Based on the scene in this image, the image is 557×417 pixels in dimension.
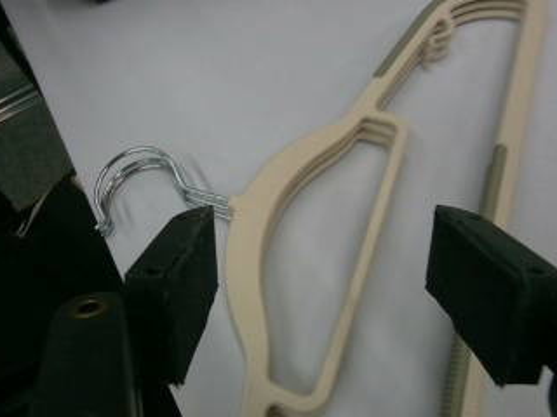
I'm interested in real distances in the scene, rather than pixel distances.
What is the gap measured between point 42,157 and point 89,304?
3.911ft

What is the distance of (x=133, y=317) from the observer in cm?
6.9

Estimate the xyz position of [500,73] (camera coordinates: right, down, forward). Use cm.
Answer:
(13.8, -8.4, 22.9)

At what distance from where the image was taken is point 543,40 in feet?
0.775

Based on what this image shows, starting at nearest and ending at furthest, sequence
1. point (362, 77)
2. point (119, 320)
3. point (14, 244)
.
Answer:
1. point (119, 320)
2. point (362, 77)
3. point (14, 244)

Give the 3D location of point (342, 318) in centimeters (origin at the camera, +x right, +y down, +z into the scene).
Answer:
(3.0, 5.1, 17.4)

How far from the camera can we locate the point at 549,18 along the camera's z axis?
0.244m

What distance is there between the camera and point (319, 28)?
0.264 meters

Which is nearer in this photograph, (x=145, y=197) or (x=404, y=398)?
(x=404, y=398)

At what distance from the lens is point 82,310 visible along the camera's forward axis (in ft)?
0.231

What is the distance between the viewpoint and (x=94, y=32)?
29.1cm

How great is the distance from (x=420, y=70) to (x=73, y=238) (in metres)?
0.286

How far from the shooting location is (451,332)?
0.168 metres

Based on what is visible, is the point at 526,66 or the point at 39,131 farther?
the point at 39,131

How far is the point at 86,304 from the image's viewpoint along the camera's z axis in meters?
0.071

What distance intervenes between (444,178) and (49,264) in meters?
0.287

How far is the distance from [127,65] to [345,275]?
8.34 inches

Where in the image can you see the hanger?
(375,164)
